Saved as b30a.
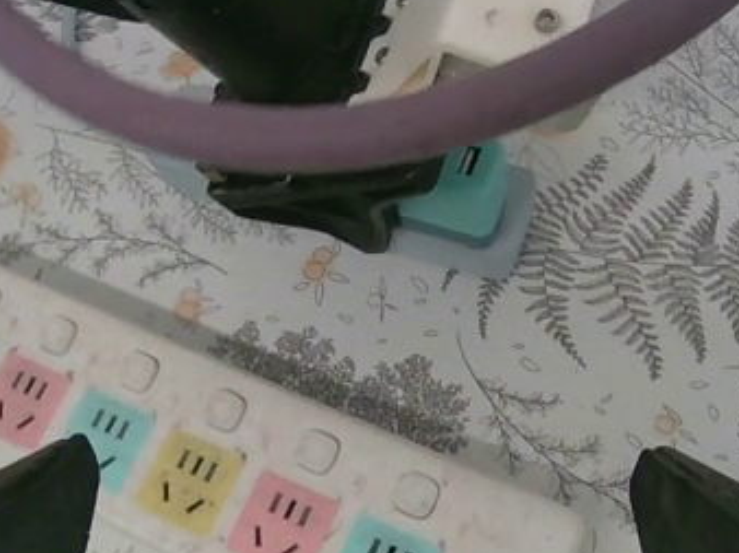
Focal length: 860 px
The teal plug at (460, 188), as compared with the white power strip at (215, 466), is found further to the right in the image.
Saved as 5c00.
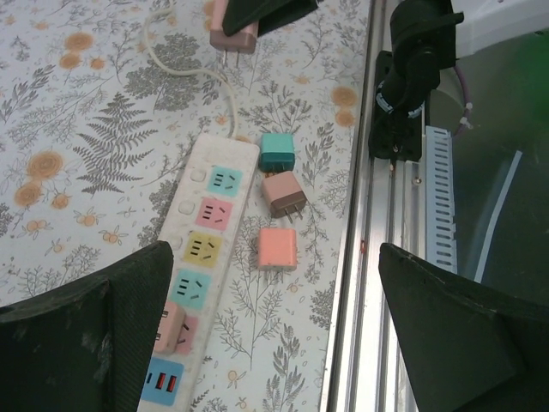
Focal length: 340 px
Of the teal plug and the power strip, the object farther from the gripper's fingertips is the teal plug.
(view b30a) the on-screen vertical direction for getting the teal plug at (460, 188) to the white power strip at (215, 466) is down
